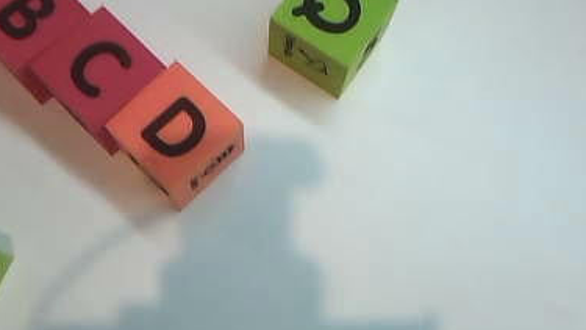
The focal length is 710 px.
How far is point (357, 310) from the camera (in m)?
0.386
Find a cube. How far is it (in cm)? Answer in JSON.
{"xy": [328, 24], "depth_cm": 38.1}
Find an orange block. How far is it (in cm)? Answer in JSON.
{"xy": [180, 133], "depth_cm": 35.9}
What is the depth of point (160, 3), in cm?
43.6
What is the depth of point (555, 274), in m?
0.396
